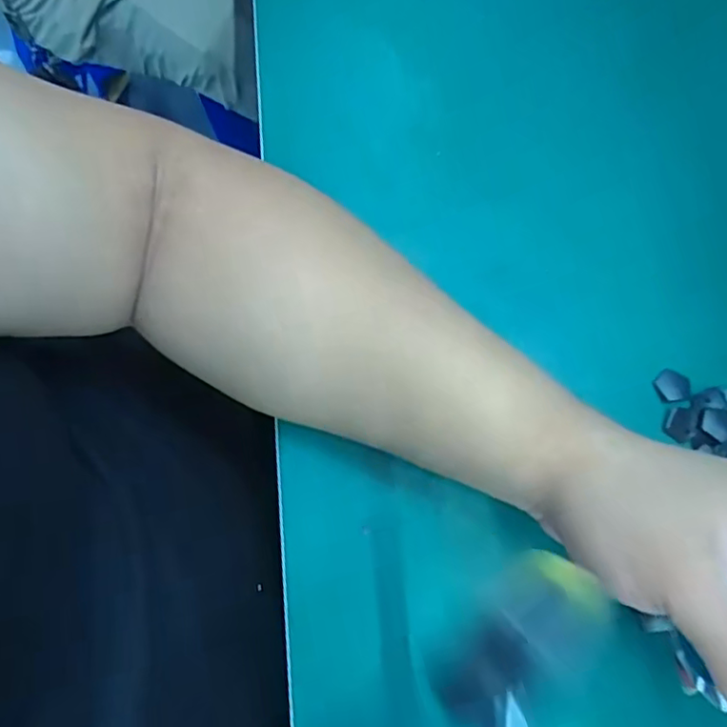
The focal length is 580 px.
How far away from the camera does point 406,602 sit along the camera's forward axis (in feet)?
1.053

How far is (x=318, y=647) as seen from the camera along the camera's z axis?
1.054 ft

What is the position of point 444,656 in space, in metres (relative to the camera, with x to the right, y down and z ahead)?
(0.041, 0.150, 0.310)

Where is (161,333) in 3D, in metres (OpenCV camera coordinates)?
(-0.097, -0.015, 0.278)

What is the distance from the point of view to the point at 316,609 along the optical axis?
325 mm

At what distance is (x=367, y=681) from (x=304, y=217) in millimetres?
239

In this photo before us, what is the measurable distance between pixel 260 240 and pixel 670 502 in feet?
0.640

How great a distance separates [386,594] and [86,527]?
0.515ft

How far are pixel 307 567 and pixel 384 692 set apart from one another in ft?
0.238

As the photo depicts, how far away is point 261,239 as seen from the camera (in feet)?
0.851

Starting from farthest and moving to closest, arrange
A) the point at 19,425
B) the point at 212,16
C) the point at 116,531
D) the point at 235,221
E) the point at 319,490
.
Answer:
the point at 212,16 → the point at 319,490 → the point at 116,531 → the point at 235,221 → the point at 19,425

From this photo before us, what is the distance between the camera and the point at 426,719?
0.301 m

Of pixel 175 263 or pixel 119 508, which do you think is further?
pixel 119 508

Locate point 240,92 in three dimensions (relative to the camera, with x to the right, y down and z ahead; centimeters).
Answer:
(-14.2, -31.3, 65.4)

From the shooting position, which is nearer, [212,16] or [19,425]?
[19,425]

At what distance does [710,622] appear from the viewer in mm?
202

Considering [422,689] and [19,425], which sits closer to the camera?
[19,425]

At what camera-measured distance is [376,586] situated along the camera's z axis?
324 mm

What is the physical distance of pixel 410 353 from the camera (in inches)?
10.03

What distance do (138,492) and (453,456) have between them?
16.0 centimetres

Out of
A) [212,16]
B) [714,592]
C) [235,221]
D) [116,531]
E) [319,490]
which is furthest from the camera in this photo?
[212,16]

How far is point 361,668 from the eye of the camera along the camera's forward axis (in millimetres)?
316

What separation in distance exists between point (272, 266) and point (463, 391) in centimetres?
10.0
